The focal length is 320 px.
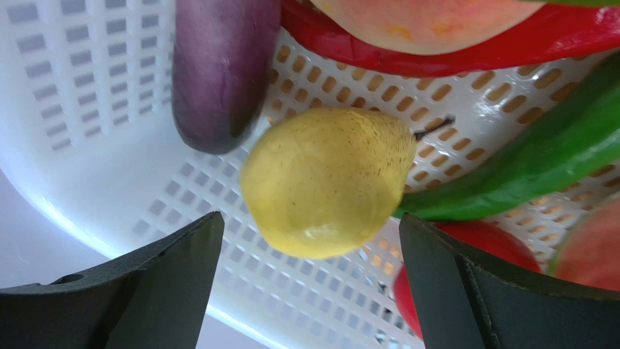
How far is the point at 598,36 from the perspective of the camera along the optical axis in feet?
0.34

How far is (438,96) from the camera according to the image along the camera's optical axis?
0.511 feet

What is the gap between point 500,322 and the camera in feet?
0.22

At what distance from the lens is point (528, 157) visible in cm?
14.1

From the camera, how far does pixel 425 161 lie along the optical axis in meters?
0.18

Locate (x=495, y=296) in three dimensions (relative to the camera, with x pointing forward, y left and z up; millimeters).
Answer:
(70, -41, -27)

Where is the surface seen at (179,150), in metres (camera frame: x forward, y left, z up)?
(0.189, 0.081, 0.017)

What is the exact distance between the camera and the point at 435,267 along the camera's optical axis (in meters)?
0.10

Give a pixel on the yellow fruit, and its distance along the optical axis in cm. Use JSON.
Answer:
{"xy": [324, 182], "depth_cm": 12.7}

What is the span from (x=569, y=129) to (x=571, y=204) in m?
0.06

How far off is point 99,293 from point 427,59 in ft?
0.43

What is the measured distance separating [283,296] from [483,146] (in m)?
0.14

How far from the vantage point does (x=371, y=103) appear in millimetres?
171

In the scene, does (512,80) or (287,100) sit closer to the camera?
(512,80)

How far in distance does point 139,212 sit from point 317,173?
104mm

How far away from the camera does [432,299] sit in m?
0.11

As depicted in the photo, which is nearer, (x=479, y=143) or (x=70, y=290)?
(x=70, y=290)

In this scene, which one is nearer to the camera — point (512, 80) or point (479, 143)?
point (512, 80)
